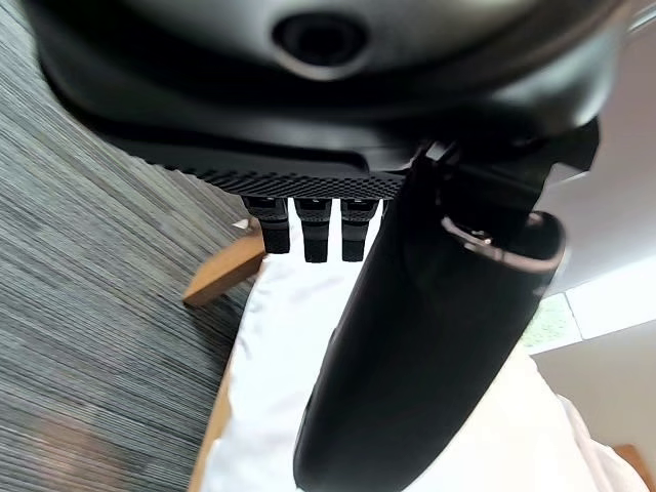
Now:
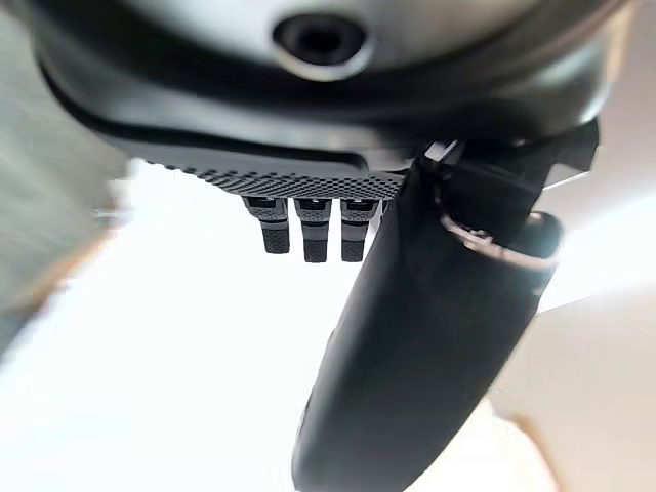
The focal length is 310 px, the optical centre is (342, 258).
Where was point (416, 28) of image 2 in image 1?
on the gripper
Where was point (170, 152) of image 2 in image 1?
on the gripper
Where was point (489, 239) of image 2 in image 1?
on the gripper
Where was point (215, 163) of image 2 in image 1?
on the gripper
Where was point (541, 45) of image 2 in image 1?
on the gripper
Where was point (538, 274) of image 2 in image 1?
on the gripper
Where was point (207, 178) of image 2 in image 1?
on the gripper
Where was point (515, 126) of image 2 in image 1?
on the gripper
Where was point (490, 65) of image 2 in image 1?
on the gripper
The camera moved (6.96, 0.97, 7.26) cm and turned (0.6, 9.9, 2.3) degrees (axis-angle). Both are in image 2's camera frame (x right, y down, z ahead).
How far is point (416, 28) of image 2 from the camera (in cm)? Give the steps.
Same point in image 1: it moves with the camera, so can't triangulate
Depth ≈ 3.8 cm
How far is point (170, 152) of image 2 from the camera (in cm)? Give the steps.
Same point in image 1: it moves with the camera, so can't triangulate
Depth ≈ 6.0 cm
